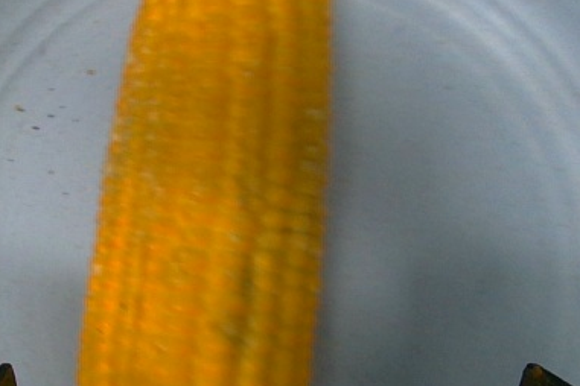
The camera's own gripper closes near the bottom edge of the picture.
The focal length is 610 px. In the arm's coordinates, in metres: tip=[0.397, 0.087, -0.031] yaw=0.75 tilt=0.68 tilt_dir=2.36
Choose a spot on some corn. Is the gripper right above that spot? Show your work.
Corn: at (200, 312)
Spot straight below the gripper: (248, 374)
Error right in the picture ~ -0.010 m
Error up in the picture ~ 0.012 m
Picture right, in the arm's axes = (cos(yaw), sin(yaw)) = (cos(0.75), sin(0.75)) = (0.732, 0.682)
Picture up, in the arm's axes = (-sin(yaw), cos(yaw)) = (-0.682, 0.732)
Move = error right * picture right + error up * picture up = -0.010 * (0.732, 0.682) + 0.012 * (-0.682, 0.732) = (-0.016, 0.002) m
Target = tip + move = (0.397, 0.087) + (-0.016, 0.002) = (0.381, 0.089) m
Distance to move = sqrt((-0.016)**2 + 0.002**2) = 0.016 m
Lined up (within 0.02 m)? 0.016 < 0.02, so yes
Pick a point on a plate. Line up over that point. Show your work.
Plate: at (512, 225)
Spot straight below the gripper: (248, 374)
Error right in the picture ~ 0.071 m
Error up in the picture ~ 0.038 m
Picture right, in the arm's axes = (cos(yaw), sin(yaw)) = (cos(0.75), sin(0.75)) = (0.732, 0.682)
Picture up, in the arm's axes = (-sin(yaw), cos(yaw)) = (-0.682, 0.732)
Move = error right * picture right + error up * picture up = 0.071 * (0.732, 0.682) + 0.038 * (-0.682, 0.732) = (0.026, 0.076) m
Target = tip + move = (0.397, 0.087) + (0.026, 0.076) = (0.423, 0.163) m
Distance to move = sqrt(0.026**2 + 0.076**2) = 0.080 m
Lined up before the move (within 0.02 m)? 0.080 >= 0.02, so no
